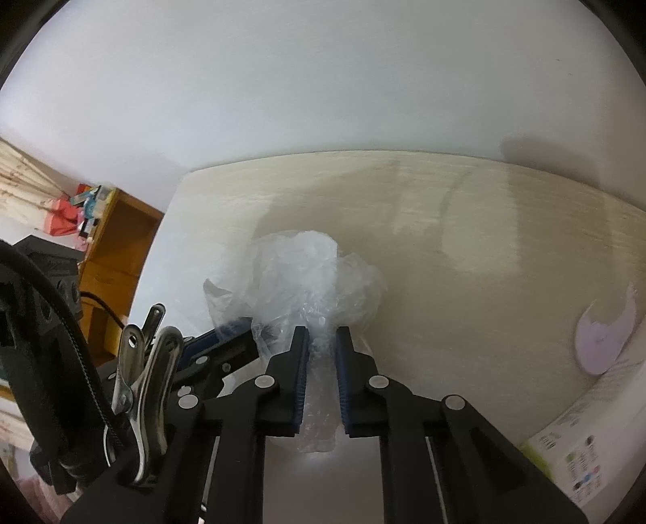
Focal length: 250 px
Question: i need the depth for the surface at (446, 159)
Answer: Close to 142 mm.

Question: how far is the surface at (239, 83) from the surface at (301, 184) in real life
Answer: Roughly 108 mm in a straight line.

Question: What's the range from the camera to the surface at (301, 184)?
Answer: It's about 202 mm away.

Question: Ranking the surface at (238, 399) and the surface at (239, 83) by distance from the camera, which comes out farther?
Answer: It's the surface at (239, 83).

Question: Determine whether the surface at (219, 197) is located at a distance greater than 200 mm from the camera.
Answer: Yes.

